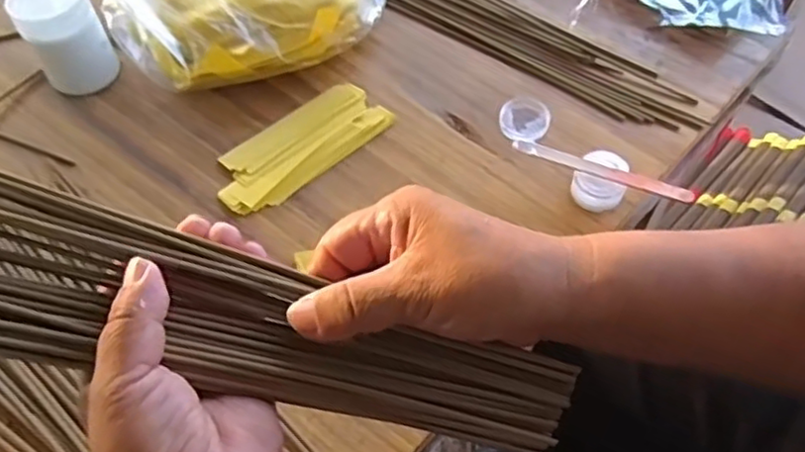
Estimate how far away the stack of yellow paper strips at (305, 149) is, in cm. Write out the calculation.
Endpoints: (223, 205), (382, 106)
Physical span ≈ 14.1 cm
Span in pixels = √((382 - 223)² + (205 - 106)²) = 187 px
Focal length ≈ 650 px
Depth = focal length · physical span / span in pixels = 650 · 14.1 / 187 = 49.0 cm
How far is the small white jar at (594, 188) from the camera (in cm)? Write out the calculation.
Endpoints: (599, 149), (599, 214)
Physical span ≈ 4.6 cm
Span in pixels = 214 - 149 = 65 px
Depth = focal length · physical span / span in pixels = 650 · 4.6 / 65 = 46.0 cm
